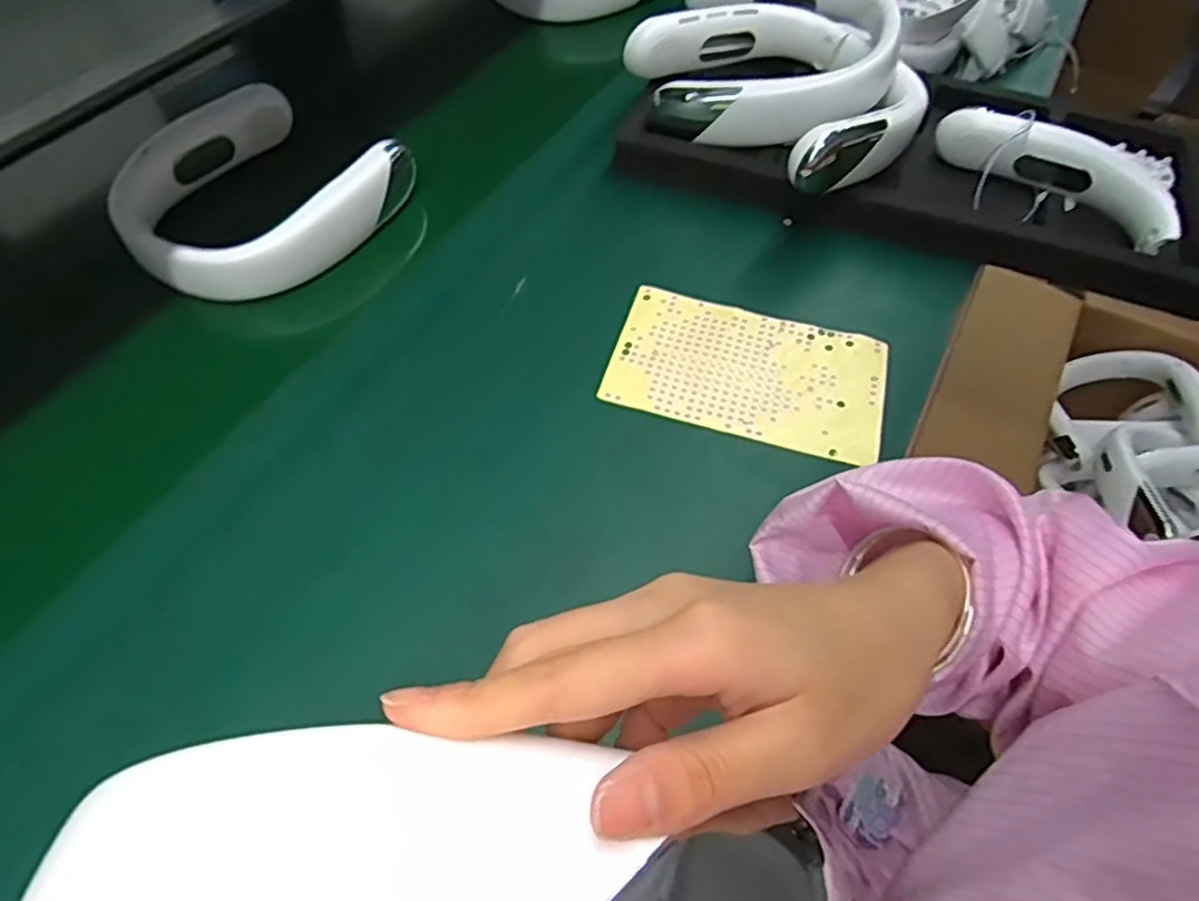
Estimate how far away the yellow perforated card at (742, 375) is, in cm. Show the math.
Edge pixels: (616, 339), (884, 407)
Physical size ≈ 19.1 cm
Size in the image = √((884 − 616)² + (407 − 339)²) = 276 px
Focal length ≈ 700 px
Distance from the camera = focal length × physical size ÷ size in the image = 700 × 19.1 ÷ 276 = 48.4 cm
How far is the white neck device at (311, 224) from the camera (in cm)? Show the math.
Edge pixels: (168, 286), (391, 139)
Physical size ≈ 21.4 cm
Size in the image = √((391 − 168)² + (286 − 139)²) = 267 px
Distance from the camera = focal length × physical size ÷ size in the image = 700 × 21.4 ÷ 267 = 56.1 cm
